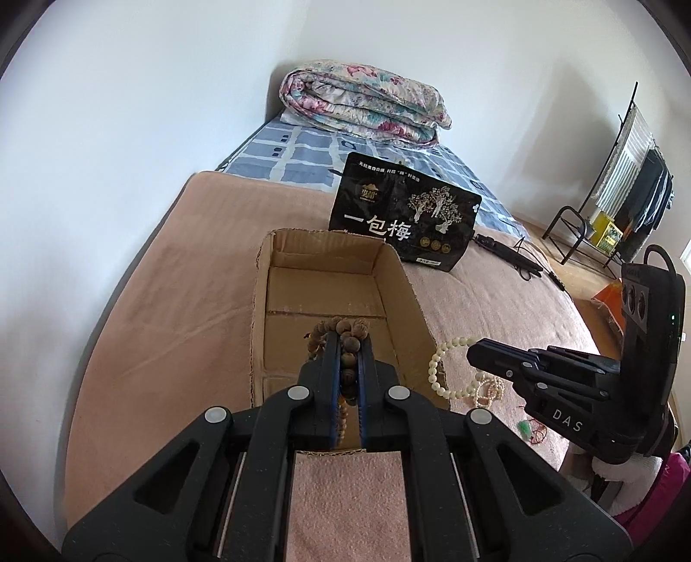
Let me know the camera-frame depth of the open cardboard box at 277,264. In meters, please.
That's 0.355 meters.
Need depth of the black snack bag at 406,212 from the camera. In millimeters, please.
About 406 millimeters.
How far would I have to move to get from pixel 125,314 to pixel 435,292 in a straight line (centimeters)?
44.6 centimeters or so.
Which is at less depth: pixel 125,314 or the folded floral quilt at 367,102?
Pixel 125,314 is nearer.
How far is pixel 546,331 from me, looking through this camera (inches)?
Around 16.3 inches.
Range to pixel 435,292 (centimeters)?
I'd estimate 41.1 centimeters.
